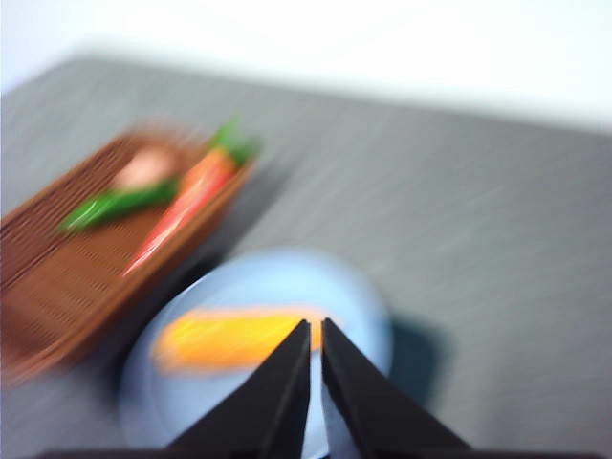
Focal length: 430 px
1. Compare the spot at pixel (268,432) with the spot at pixel (570,365): which one is closer to the camera?
The spot at pixel (268,432), by the look of it.
2. checking depth order, the spot at pixel (359,316) or the spot at pixel (552,133) nearer the camera?
That's the spot at pixel (359,316).
3. Need the camera-distance difference: the spot at pixel (103,211) minus the spot at pixel (353,399).
It's 40.0 cm farther away.
4. depth of the spot at pixel (394,329)
That's 39.2 cm.
